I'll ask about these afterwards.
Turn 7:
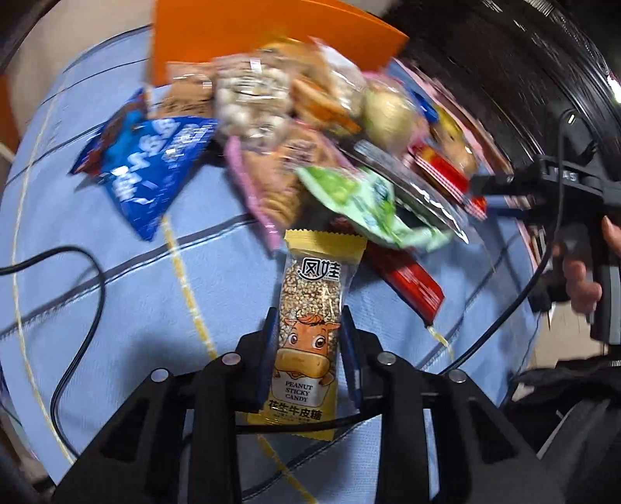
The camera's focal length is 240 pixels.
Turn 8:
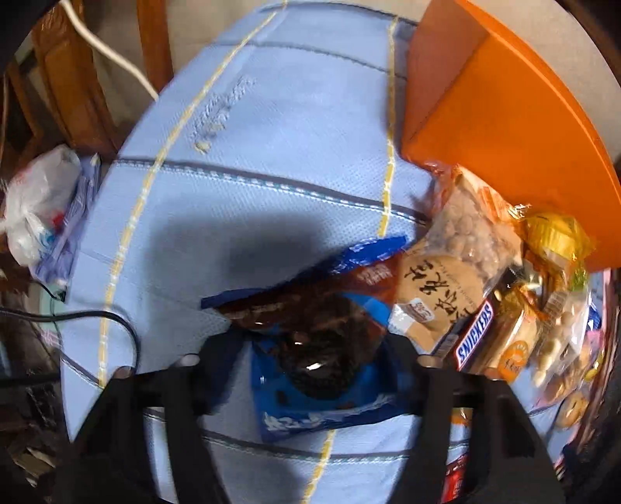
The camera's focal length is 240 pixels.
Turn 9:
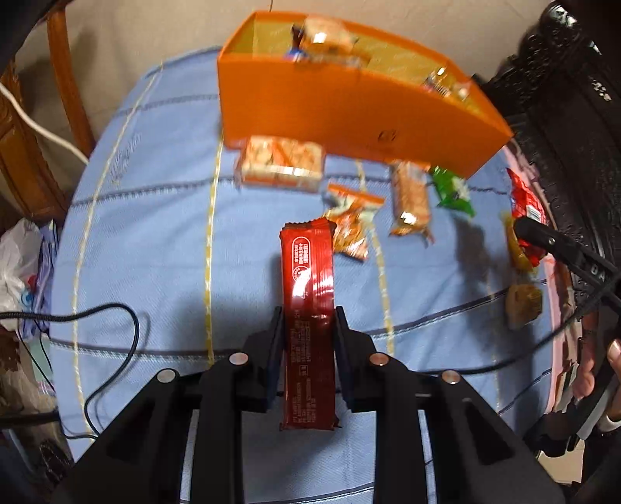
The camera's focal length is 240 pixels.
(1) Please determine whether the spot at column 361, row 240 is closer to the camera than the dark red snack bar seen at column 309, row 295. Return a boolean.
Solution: false
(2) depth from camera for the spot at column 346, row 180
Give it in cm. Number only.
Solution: 25.3
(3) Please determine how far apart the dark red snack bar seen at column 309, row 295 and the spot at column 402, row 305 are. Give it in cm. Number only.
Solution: 14.2
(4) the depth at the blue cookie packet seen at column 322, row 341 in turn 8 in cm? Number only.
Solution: 8.6
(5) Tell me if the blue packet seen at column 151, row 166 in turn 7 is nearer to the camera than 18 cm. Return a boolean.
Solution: true
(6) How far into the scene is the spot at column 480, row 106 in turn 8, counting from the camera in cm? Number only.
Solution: 8.1
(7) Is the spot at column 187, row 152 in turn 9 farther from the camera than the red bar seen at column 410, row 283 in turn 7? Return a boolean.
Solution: true
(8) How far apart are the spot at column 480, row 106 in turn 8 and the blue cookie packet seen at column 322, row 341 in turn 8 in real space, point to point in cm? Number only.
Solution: 13.7
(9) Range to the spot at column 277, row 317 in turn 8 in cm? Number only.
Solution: 9.3
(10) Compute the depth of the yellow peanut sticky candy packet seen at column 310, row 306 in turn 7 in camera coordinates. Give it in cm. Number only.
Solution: 11.5
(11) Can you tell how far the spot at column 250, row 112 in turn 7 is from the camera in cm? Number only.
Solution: 13.2
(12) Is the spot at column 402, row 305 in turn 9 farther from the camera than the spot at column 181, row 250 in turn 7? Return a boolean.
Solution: true
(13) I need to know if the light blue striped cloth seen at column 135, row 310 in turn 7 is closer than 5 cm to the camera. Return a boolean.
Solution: false
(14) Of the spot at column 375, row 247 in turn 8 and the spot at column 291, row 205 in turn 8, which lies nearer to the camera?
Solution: spot at column 375, row 247 in turn 8
